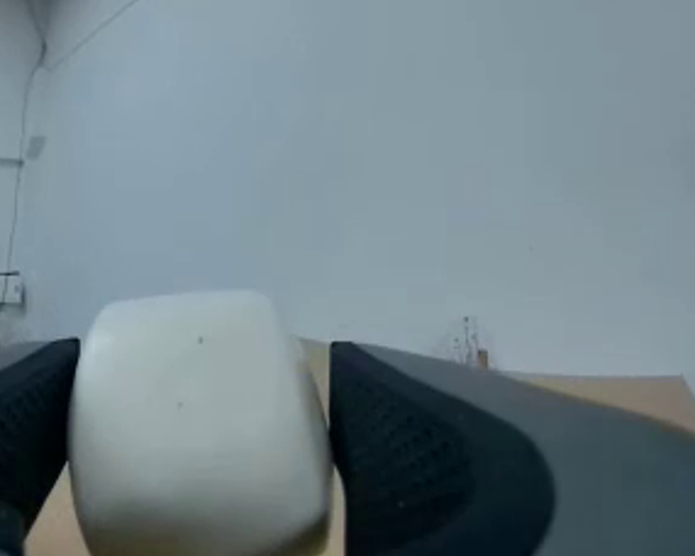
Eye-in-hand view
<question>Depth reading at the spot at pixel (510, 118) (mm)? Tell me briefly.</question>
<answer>It's 701 millimetres away.</answer>
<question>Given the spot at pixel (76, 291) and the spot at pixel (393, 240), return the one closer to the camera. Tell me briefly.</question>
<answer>The spot at pixel (393, 240) is in front.</answer>
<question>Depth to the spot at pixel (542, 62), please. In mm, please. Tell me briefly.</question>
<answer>Roughly 652 millimetres.</answer>
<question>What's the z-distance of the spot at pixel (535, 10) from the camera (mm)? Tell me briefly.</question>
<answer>Maybe 628 millimetres.</answer>
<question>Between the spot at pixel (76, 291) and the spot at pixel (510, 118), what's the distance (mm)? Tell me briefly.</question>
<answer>I get 1825 millimetres.</answer>
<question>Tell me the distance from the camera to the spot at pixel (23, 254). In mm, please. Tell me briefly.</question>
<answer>It's about 1730 millimetres away.</answer>
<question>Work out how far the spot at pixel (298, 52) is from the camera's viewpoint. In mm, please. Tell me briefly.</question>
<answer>That's 845 millimetres.</answer>
